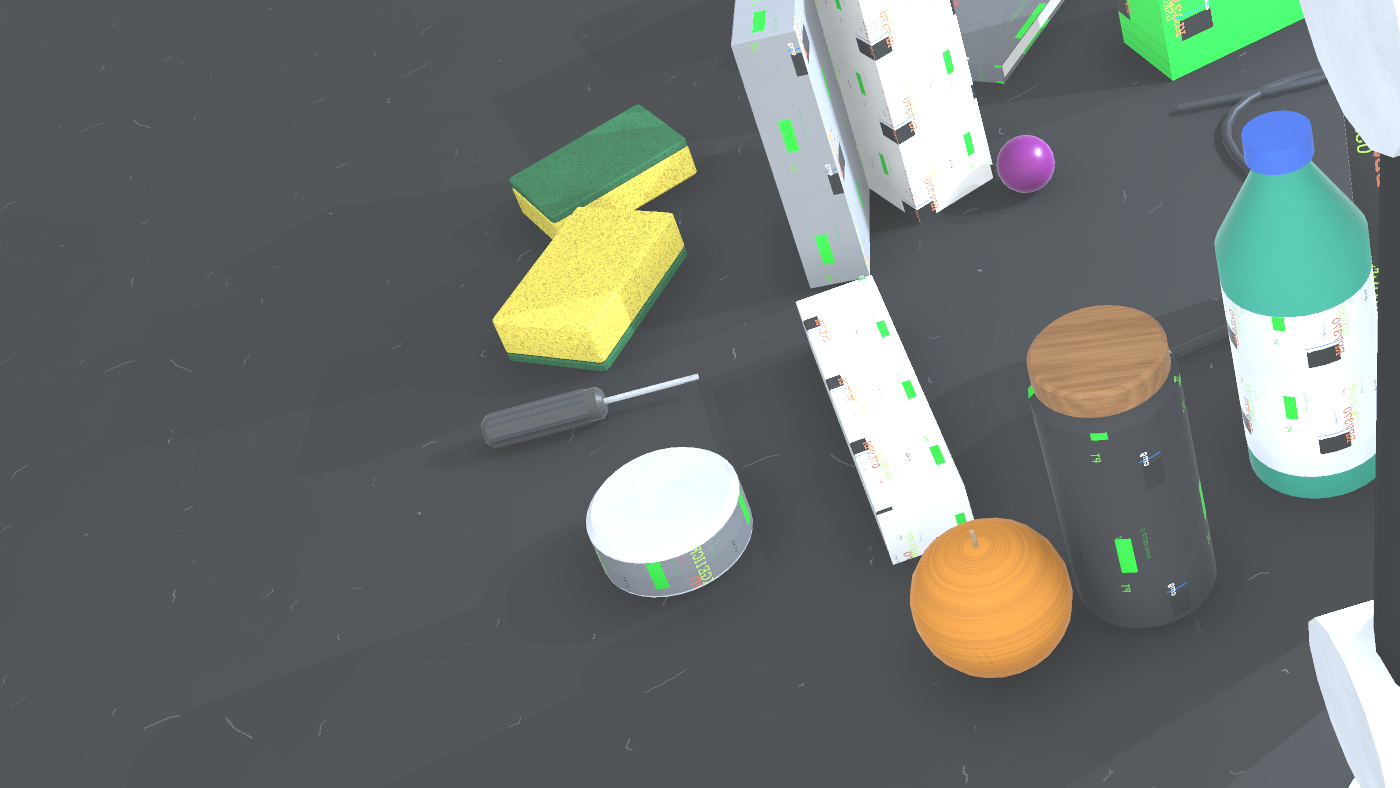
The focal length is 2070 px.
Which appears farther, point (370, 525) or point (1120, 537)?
point (370, 525)

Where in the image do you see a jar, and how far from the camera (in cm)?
[1122, 465], 90.7 cm

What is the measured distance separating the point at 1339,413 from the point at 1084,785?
21.6 cm

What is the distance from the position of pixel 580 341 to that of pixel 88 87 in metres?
0.71

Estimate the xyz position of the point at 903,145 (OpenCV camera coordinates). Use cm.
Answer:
(12.1, -14.8, 123.4)

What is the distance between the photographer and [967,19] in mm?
1403

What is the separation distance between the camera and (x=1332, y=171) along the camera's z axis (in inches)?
46.98

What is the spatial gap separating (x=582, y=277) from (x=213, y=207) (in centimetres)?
39.7

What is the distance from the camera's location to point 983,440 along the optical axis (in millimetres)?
1110

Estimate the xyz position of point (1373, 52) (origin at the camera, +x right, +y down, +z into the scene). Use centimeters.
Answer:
(15.2, -7.7, 46.9)

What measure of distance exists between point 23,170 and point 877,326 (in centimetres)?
84.0

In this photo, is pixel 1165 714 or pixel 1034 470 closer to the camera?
pixel 1165 714

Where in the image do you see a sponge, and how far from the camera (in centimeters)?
(591,288), 125.9 centimeters

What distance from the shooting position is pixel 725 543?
1.08 m

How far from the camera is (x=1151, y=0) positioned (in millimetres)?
1278

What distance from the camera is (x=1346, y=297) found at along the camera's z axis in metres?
0.94

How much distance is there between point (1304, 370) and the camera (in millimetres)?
958

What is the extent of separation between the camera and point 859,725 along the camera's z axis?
0.99 m

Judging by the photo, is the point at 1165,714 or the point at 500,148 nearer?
the point at 1165,714
